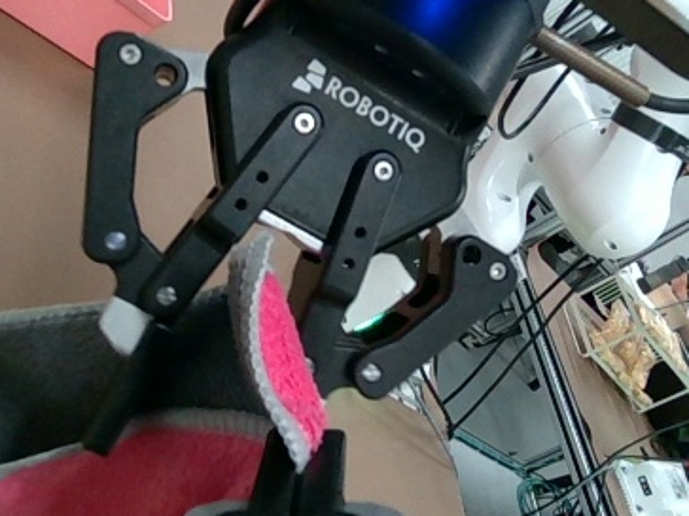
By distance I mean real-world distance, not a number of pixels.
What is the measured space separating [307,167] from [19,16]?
61.6 cm

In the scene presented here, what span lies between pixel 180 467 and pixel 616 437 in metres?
1.616

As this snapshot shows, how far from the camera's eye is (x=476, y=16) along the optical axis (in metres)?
0.187

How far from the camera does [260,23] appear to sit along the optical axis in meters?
0.195

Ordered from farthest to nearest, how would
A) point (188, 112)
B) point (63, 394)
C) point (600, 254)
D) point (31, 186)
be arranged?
1. point (188, 112)
2. point (600, 254)
3. point (31, 186)
4. point (63, 394)

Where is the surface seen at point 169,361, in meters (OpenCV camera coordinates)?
(-0.048, 0.028, 0.204)

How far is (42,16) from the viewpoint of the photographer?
0.696 meters

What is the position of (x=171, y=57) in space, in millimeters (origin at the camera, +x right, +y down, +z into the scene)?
(-46, -54, 192)

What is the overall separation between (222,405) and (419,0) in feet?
0.387

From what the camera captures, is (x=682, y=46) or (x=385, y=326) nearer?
(x=682, y=46)

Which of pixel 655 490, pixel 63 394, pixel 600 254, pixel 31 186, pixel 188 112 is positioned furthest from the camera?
pixel 655 490

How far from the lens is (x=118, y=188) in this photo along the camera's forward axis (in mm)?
190

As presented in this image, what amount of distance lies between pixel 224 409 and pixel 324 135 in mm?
78

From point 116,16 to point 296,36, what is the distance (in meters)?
0.588

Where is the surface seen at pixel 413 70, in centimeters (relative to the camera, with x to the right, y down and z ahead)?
(1.9, -5.1, 19.5)

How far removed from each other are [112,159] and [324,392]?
0.085 meters

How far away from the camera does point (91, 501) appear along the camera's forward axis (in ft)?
0.698

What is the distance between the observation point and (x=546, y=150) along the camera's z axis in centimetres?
74.9

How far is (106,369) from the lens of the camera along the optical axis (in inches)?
8.77

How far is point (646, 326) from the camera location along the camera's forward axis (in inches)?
72.51

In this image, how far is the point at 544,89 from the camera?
0.770 metres

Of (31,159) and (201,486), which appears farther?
(31,159)

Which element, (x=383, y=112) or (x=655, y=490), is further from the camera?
(x=655, y=490)
